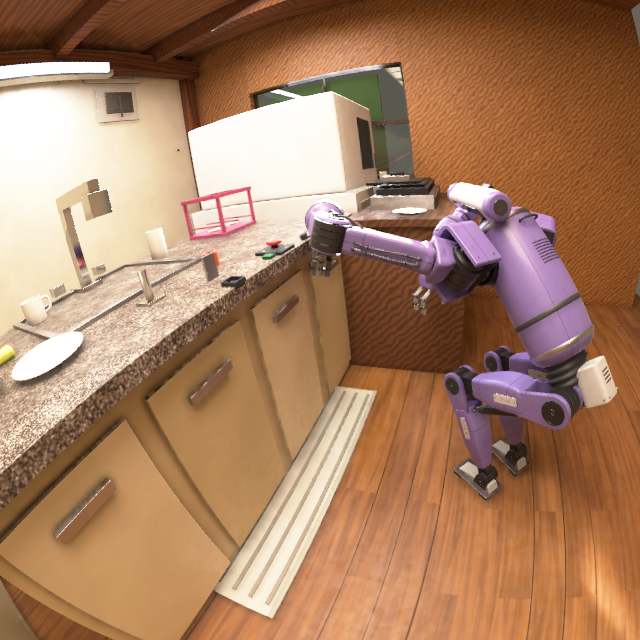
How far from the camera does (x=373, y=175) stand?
236.8 cm

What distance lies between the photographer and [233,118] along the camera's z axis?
1.814 m

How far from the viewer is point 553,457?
1.123 m

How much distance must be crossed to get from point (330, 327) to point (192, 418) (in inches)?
38.31

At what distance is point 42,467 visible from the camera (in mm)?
370

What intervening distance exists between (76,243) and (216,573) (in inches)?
54.13

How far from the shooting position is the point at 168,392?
710 mm

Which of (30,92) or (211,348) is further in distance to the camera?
(30,92)

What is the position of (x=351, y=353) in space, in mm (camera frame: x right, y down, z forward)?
(191, 203, 1991)

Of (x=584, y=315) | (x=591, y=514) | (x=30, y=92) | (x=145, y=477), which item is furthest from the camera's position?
(x=30, y=92)

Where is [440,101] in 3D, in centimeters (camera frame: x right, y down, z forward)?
(92.1, -167.1, 202.5)

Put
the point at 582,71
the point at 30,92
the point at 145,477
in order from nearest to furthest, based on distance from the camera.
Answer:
1. the point at 145,477
2. the point at 30,92
3. the point at 582,71

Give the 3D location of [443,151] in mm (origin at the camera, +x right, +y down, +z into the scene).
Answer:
(959, -1309, 2213)

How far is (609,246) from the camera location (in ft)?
6.385

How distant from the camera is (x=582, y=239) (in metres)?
2.040

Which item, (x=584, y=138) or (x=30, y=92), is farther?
(x=584, y=138)

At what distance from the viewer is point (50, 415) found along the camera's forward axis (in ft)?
1.397

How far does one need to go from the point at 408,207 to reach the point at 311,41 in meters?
1.862

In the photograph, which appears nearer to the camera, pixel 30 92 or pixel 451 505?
pixel 451 505

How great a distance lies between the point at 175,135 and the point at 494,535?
12.238ft

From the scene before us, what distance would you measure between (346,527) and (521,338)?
2.954 ft

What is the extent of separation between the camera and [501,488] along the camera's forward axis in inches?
42.29

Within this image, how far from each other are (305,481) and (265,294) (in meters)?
0.790
